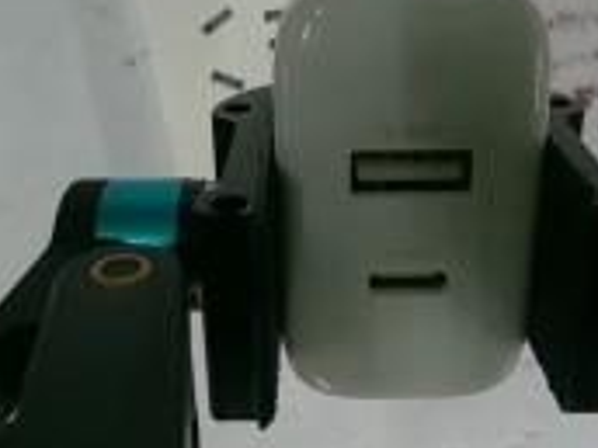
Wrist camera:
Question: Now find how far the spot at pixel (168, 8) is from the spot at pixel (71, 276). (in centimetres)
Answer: approximately 10 centimetres

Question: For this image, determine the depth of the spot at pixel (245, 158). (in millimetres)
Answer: approximately 94 millimetres

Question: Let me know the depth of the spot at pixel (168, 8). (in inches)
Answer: approximately 6 inches

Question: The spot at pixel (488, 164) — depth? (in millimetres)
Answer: approximately 91 millimetres

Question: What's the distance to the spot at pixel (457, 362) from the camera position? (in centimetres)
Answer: approximately 10 centimetres

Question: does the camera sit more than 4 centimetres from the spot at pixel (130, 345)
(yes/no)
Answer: yes

